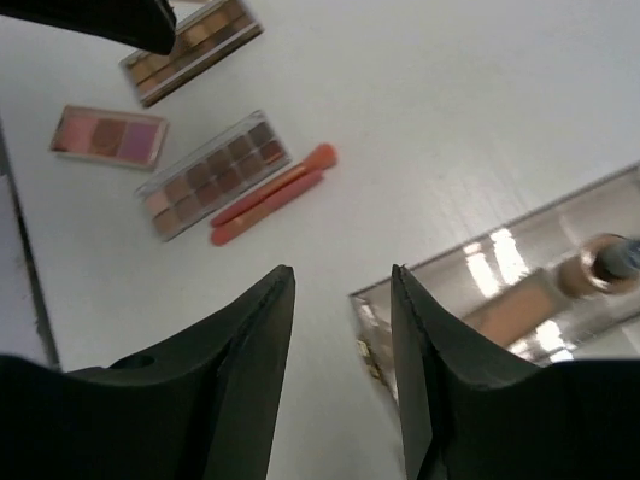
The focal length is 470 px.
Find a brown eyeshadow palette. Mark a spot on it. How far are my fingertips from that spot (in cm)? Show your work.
Where the fingertips would meet: pixel (341, 278), depth ≈ 14.9 cm
Brown eyeshadow palette: pixel (223, 25), depth ≈ 42.8 cm
Ahead = object depth - fingertip depth = 42.8 - 14.9 = 27.9 cm
Right of the fingertips ≈ -12.0 cm
Down from the fingertips ≈ -19.8 cm
Straight-line distance = √(ahead² + right² + down²) = √(27.9² + (-12.0)² + (-19.8)²) = 36.3 cm
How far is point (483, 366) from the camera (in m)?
0.075
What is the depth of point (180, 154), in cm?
40.8
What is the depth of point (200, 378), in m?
0.066
